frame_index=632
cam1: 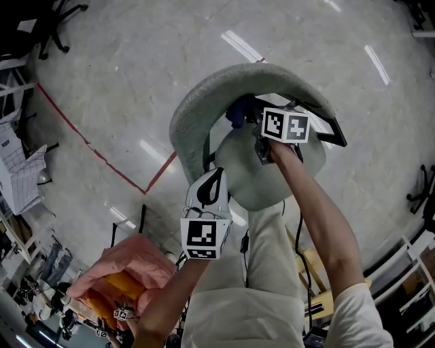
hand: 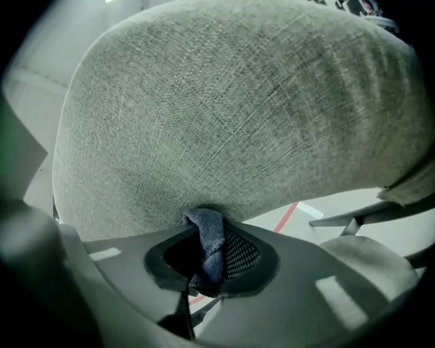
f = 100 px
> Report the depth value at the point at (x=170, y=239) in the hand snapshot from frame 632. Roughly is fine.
71 mm.
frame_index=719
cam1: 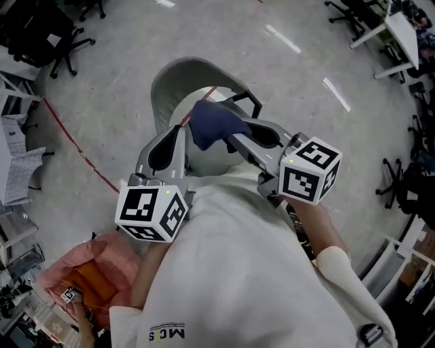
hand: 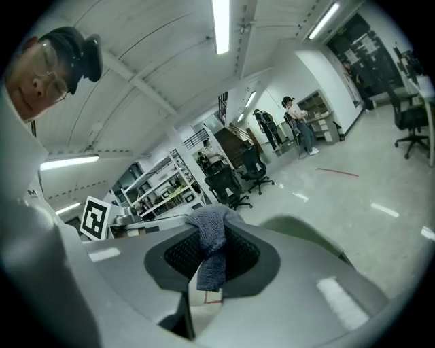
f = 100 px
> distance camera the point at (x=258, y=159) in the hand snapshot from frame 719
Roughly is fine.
2104 mm.
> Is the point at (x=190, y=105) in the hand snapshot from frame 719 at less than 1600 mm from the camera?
Nope.
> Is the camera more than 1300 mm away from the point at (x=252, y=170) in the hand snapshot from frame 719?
Yep.
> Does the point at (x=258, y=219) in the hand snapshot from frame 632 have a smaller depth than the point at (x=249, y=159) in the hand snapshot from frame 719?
Yep.
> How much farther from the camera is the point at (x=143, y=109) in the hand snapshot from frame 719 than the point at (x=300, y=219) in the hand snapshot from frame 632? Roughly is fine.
1263 mm.
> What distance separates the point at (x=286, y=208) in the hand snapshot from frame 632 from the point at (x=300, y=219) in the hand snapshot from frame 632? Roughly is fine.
106 mm.
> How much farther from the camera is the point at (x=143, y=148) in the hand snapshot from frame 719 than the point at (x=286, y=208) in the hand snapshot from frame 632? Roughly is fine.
2158 mm.
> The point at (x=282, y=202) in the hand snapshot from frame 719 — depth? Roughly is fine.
1476 mm.
